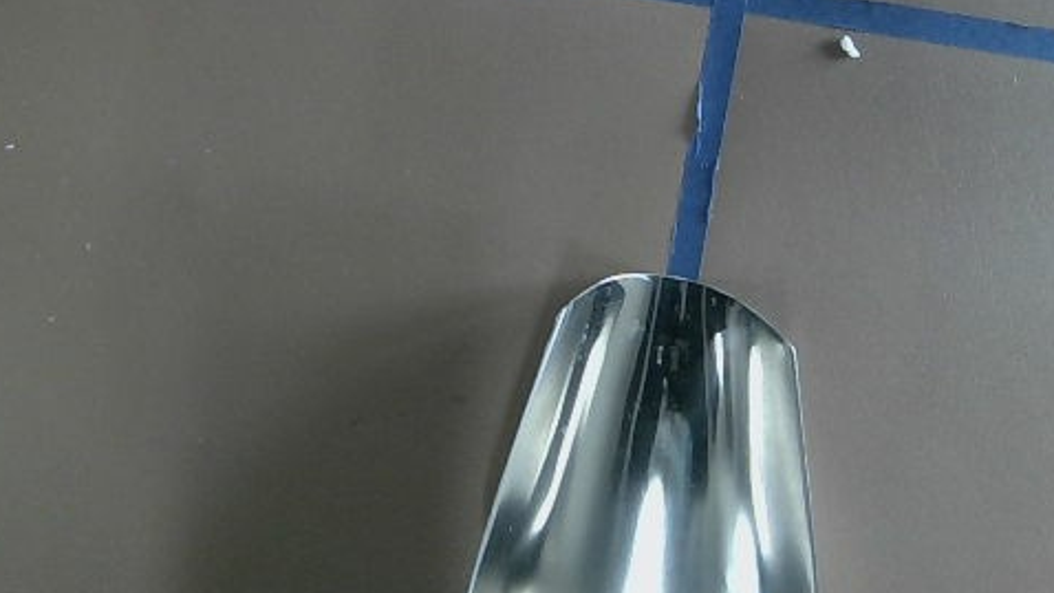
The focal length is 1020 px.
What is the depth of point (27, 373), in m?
0.321
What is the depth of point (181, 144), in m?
0.320
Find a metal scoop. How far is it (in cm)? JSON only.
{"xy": [644, 583], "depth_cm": 28.5}
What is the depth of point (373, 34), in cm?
31.8
